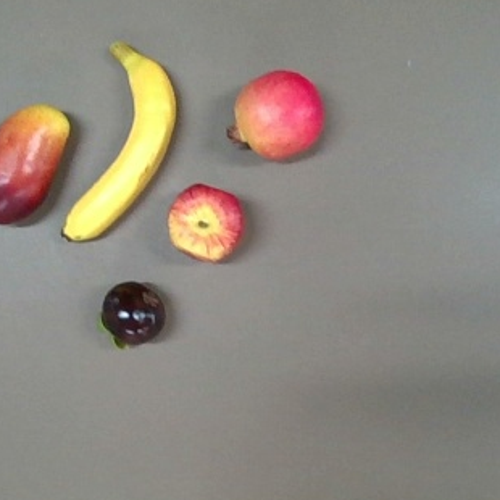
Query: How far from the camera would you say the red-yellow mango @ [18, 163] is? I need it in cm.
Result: roughly 56.2 centimetres
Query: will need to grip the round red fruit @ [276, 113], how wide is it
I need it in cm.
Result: roughly 8.0 centimetres
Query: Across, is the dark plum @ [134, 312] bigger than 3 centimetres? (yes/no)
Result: yes
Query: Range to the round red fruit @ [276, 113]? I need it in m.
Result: roughly 0.528 metres
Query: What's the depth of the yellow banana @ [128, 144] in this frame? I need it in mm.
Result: roughly 574 millimetres
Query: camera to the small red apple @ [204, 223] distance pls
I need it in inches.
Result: roughly 21.8 inches
